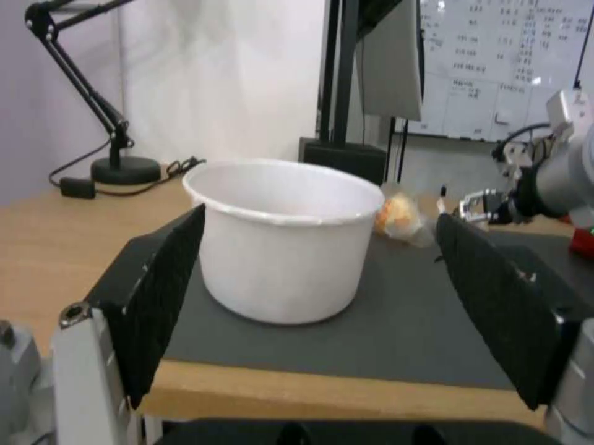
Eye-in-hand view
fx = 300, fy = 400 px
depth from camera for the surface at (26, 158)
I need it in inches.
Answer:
~30.8 in.
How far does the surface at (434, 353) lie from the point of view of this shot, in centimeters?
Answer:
~28.6 cm.
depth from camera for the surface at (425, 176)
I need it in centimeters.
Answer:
~307.8 cm.
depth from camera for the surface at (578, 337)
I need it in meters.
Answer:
~0.074 m.
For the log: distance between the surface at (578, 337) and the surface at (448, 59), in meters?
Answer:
~3.046 m.
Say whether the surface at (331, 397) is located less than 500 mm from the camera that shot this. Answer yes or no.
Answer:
Yes.
